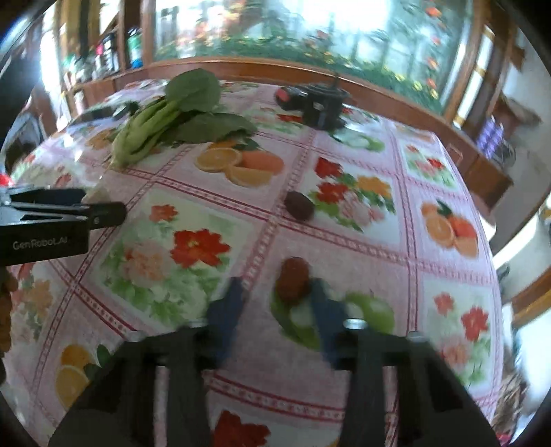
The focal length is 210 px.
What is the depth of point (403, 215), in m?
0.182
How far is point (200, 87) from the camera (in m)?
0.233
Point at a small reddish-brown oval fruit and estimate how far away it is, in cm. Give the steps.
Pixel: (292, 280)
Edge pixels: (290, 306), (294, 256)
Size in pixels = √((294 − 290)² + (306 − 256)²) = 50 px
Physical size ≈ 3.2 cm
Distance from the camera = focal length × physical size ÷ size in pixels = 210 × 3.2 ÷ 50 = 13.4 cm
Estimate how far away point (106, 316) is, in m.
0.099
